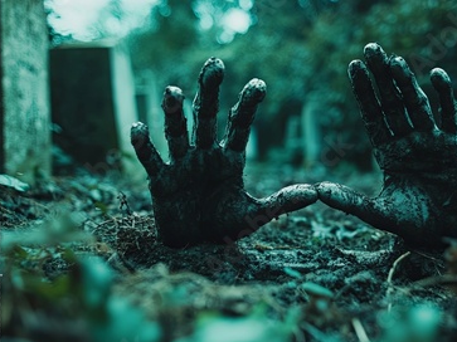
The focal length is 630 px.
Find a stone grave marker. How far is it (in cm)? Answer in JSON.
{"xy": [95, 106], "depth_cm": 312.6}
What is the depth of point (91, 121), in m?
3.126
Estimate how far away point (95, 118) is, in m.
3.132
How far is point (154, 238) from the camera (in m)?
1.417
